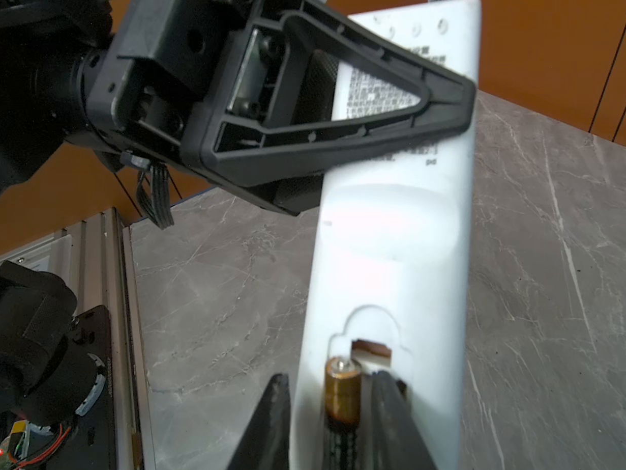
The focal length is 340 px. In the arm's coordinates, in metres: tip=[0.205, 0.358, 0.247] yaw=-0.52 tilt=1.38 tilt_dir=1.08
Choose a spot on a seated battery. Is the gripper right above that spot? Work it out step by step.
Seated battery: pixel (342, 398)
Going straight down, the gripper lands at: (333, 389)
Offset right in the image ~ 0.003 m
Offset up in the image ~ -0.004 m
Image right, in the arm's axes = (cos(yaw), sin(yaw)) = (cos(-0.52), sin(-0.52)) = (0.868, -0.497)
Image up, in the arm's axes = (-sin(yaw), cos(yaw)) = (0.497, 0.868)
Move = offset right * image right + offset up * image up = 0.003 * (0.868, -0.497) + (-0.004) * (0.497, 0.868) = (0.001, -0.005) m
Target = tip + move = (0.205, 0.358) + (0.001, -0.005) = (0.206, 0.353) m
Length of the move = sqrt(0.001**2 + (-0.005)**2) = 0.005 m
Lined up (within 0.02 m)? 0.005 < 0.02, so yes
